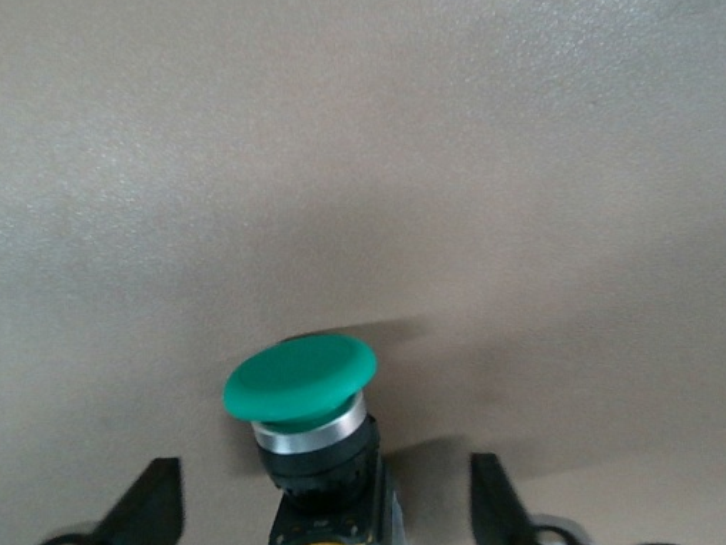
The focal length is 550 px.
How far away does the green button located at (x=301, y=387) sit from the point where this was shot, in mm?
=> It's 131mm away.
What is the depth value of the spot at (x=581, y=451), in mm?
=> I'd say 160mm.
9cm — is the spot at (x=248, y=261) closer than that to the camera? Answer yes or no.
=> No.
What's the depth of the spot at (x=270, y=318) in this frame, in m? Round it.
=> Its depth is about 0.15m.
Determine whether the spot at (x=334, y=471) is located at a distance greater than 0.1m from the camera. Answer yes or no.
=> Yes.
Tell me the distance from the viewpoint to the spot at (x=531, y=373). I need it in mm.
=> Its depth is about 155mm.
